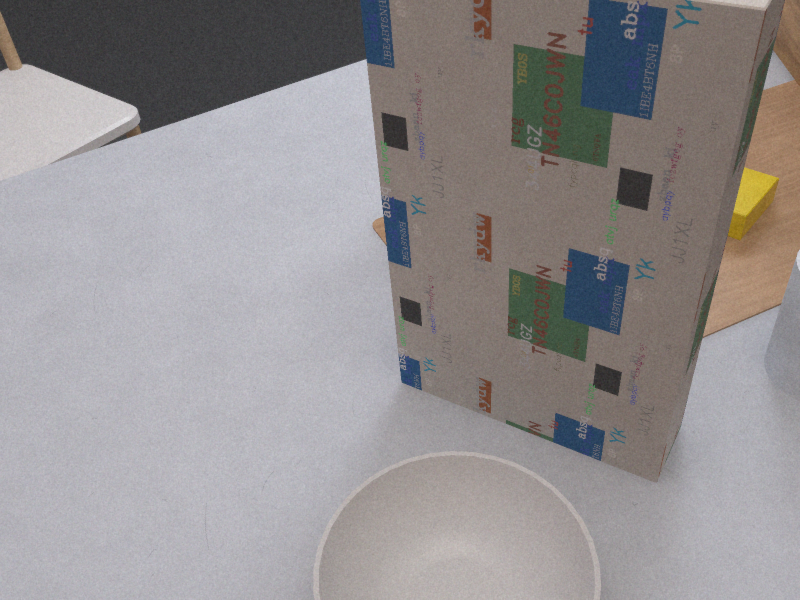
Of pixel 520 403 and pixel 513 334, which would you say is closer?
pixel 513 334

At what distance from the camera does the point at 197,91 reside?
257.8 centimetres

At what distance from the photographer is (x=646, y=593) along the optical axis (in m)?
0.465

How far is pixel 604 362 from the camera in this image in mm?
477

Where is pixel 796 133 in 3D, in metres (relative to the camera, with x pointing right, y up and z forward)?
(0.399, 0.168, 0.812)

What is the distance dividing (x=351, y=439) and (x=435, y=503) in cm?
9.4

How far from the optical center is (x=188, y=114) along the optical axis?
2466 millimetres

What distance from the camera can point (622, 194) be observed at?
0.399 metres

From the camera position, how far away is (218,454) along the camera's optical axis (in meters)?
0.564

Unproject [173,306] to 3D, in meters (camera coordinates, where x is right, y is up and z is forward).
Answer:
(-0.193, -0.006, 0.687)

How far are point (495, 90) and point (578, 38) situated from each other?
0.174 feet

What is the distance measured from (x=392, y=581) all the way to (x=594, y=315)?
0.196 metres

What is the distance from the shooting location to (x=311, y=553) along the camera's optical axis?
501mm

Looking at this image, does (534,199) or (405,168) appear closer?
(534,199)

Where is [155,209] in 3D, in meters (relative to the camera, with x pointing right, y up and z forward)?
(-0.242, 0.090, 0.799)

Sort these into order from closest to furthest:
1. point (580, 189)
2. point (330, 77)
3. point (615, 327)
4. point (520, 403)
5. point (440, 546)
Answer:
point (580, 189)
point (615, 327)
point (440, 546)
point (520, 403)
point (330, 77)

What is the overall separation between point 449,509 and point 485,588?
0.051m

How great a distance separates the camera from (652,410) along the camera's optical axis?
48.1 cm

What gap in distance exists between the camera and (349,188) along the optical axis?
0.802 metres

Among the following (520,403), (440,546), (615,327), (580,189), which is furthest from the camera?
(520,403)

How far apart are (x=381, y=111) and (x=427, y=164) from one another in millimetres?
39

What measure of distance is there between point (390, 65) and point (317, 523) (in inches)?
11.26

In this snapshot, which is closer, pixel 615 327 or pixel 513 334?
pixel 615 327
